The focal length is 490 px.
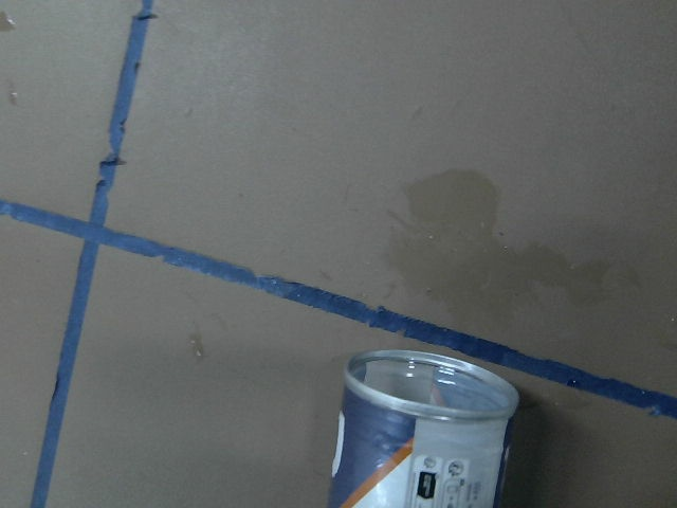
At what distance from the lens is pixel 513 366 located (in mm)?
246

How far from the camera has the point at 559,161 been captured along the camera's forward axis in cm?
23.9

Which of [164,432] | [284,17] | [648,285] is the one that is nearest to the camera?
[648,285]

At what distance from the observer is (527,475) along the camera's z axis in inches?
9.71

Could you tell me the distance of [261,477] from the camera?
27.4 centimetres

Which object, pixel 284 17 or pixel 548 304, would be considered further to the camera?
pixel 284 17

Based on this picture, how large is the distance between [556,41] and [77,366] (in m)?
0.317

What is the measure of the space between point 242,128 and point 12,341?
0.195 m

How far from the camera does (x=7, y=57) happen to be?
294mm

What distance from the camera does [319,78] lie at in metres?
0.260

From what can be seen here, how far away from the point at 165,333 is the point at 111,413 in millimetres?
60

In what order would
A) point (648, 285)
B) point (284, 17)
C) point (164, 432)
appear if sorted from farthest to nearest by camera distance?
point (164, 432) > point (284, 17) > point (648, 285)

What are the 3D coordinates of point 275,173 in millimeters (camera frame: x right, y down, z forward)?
(-34, -45, 266)

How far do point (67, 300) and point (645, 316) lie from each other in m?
0.314

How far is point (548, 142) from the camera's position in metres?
0.239

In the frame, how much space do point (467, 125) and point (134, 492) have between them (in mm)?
279

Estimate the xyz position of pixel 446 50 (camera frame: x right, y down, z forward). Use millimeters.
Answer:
(54, -104, 248)

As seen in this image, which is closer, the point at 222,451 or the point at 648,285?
the point at 648,285

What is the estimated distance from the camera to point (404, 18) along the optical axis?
25.1 cm

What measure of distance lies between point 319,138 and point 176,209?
0.091 metres

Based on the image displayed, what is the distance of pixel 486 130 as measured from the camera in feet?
0.803

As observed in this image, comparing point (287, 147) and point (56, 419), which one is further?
point (56, 419)

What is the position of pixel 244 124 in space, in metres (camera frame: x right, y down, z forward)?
(-0.051, -0.072, 0.269)
